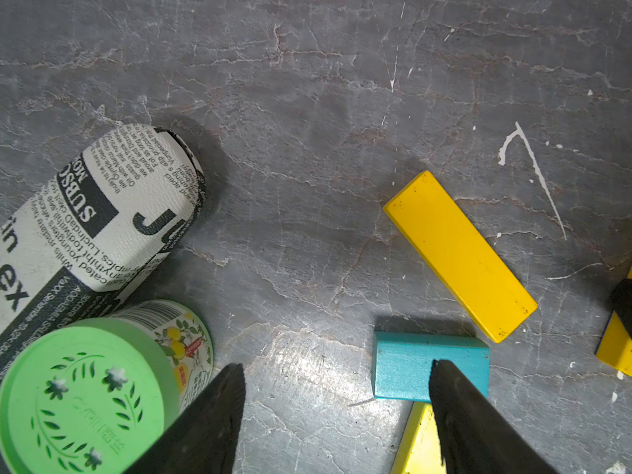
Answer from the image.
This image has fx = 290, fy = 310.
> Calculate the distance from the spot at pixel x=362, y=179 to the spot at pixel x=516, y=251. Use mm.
99
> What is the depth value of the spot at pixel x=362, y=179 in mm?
165
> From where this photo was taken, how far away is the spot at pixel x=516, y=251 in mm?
160
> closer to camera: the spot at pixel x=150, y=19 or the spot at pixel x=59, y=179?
spot at pixel x=59, y=179
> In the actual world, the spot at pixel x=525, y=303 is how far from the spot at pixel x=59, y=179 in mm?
243
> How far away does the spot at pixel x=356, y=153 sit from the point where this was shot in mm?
165
